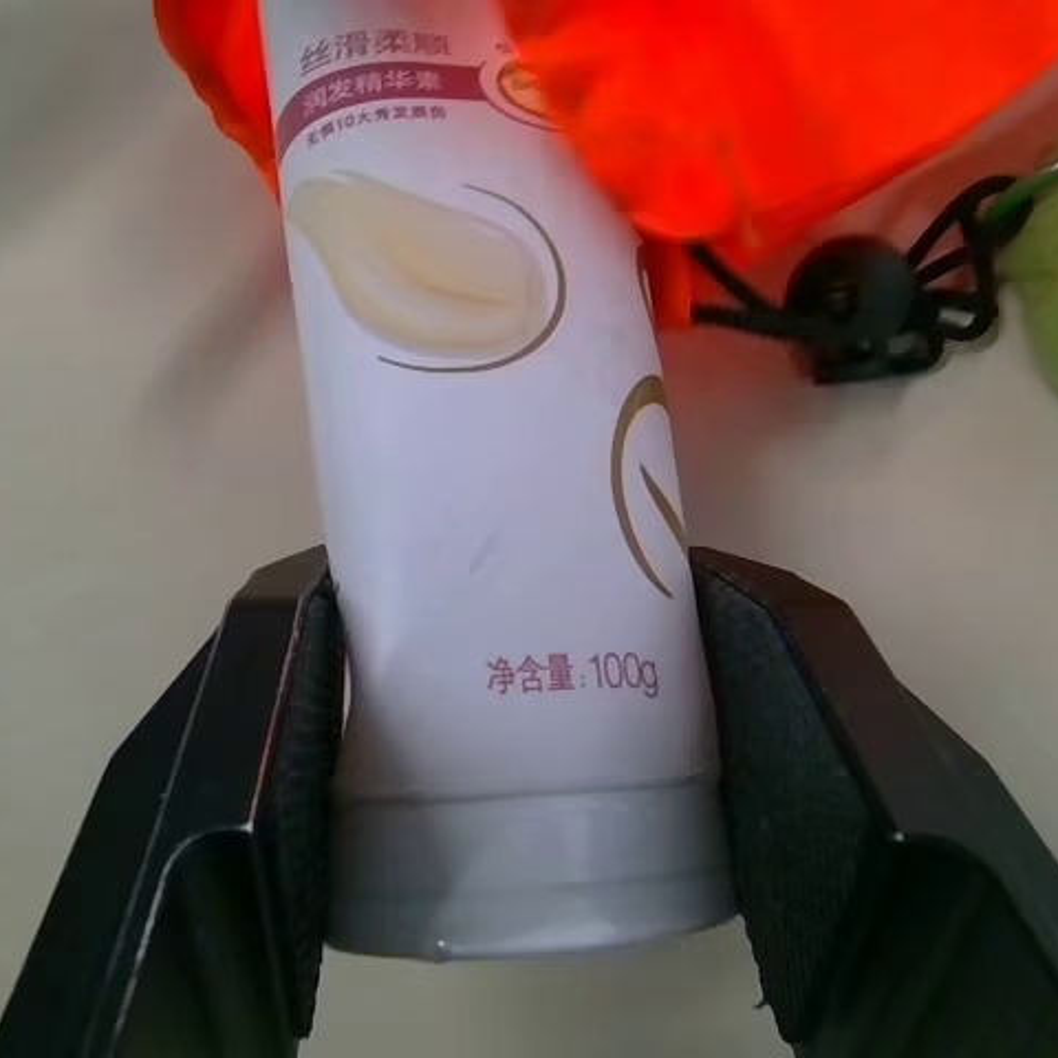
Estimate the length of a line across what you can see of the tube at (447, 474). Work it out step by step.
Real size ≈ 3.8 cm
Endpoints: (317, 484), (676, 458)
Size in the image = √((676 - 317)² + (484 - 458)²) = 360 px
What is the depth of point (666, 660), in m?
0.080
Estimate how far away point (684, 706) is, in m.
0.079
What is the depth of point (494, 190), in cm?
9.7
